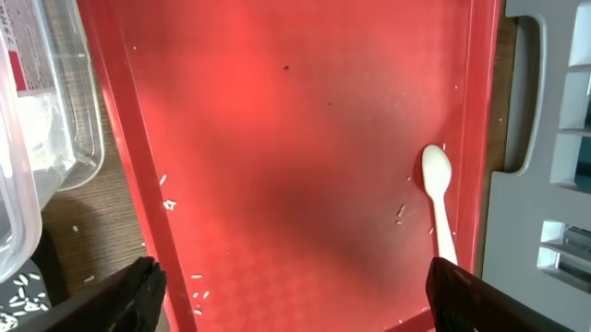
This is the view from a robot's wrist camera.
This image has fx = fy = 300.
**What lateral correction lines the TCP up with the white spoon at x=436, y=161, in centimetres?**
The arm's lateral step to align the jaws with the white spoon at x=436, y=161 is 12.9 centimeters right.

**Determine the axial distance between the fingertips and the white spoon at x=436, y=161. Report lengths in centimetres.**
The remaining forward travel before the fingers are even with the white spoon at x=436, y=161 is 17.7 centimeters.

